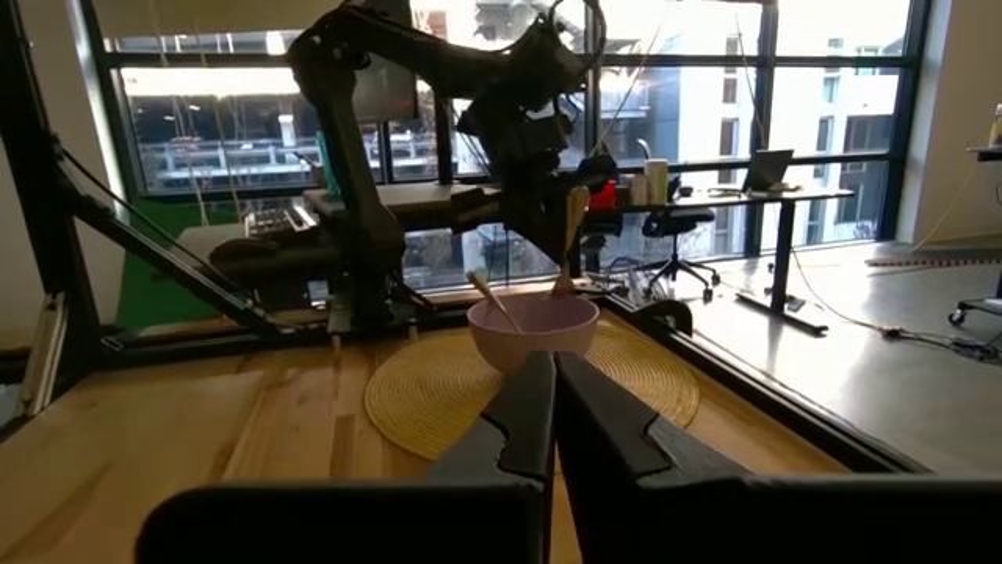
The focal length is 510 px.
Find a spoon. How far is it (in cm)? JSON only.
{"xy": [489, 295], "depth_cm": 62.7}
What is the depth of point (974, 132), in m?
4.244
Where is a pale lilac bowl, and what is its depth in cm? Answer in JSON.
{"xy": [503, 345], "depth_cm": 52.5}
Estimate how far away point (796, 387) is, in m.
2.213
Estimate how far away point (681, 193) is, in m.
2.663
